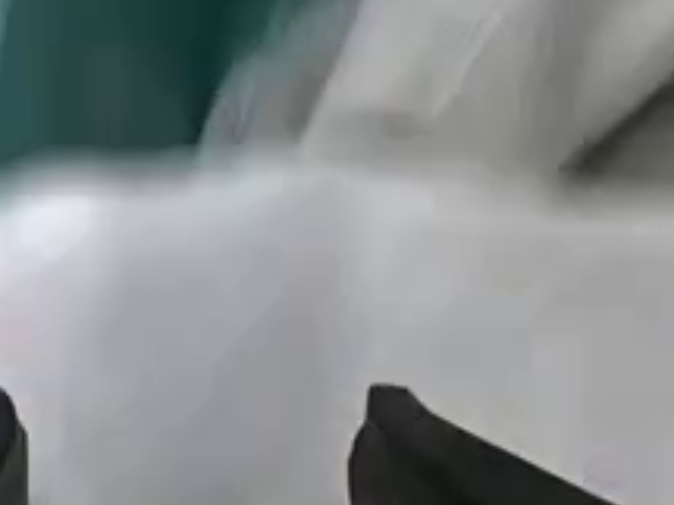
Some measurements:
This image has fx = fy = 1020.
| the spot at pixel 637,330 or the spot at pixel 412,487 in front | The spot at pixel 412,487 |
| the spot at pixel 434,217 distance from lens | 13.6 cm |
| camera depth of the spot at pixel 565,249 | 13.7 cm |
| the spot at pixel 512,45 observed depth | 13.2 cm |
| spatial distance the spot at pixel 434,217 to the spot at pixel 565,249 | 1.6 cm |
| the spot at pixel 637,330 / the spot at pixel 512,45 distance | 3.9 cm |
